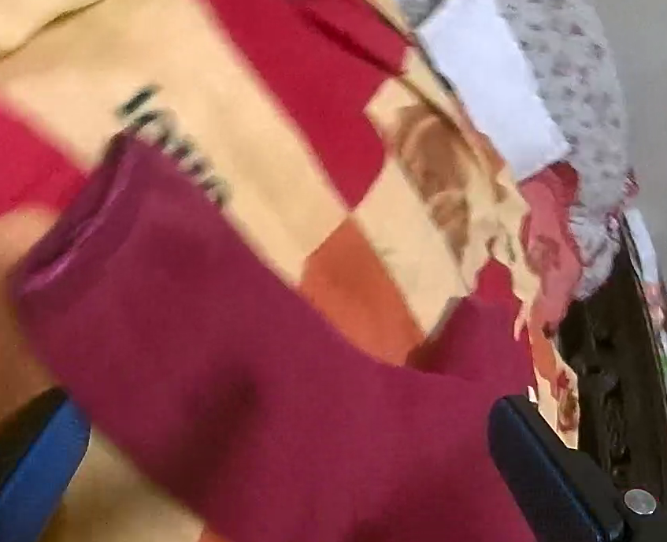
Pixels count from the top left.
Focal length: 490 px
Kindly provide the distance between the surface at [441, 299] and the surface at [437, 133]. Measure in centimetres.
14.5 cm
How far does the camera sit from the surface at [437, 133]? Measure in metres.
0.356 m
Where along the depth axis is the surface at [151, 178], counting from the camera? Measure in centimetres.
12.3 cm
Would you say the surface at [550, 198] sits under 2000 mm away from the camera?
yes
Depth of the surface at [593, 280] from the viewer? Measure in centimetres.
123.1 cm
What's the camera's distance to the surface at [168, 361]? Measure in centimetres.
12.1 cm
